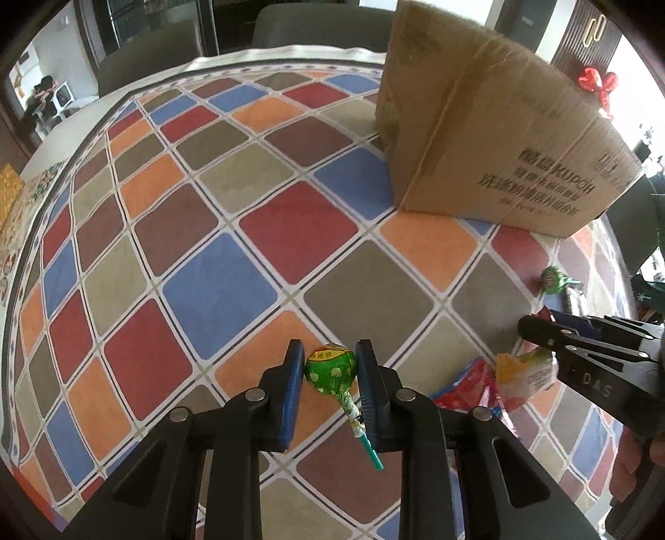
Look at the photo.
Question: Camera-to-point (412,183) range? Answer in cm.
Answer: 15.7 cm

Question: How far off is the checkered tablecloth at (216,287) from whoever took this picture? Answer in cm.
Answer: 16.2 cm

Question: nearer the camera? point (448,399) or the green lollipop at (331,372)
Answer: The green lollipop at (331,372)

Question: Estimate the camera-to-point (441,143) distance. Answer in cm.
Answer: 12.1 cm

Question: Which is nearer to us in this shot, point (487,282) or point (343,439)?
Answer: Point (343,439)

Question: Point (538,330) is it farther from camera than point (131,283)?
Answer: No

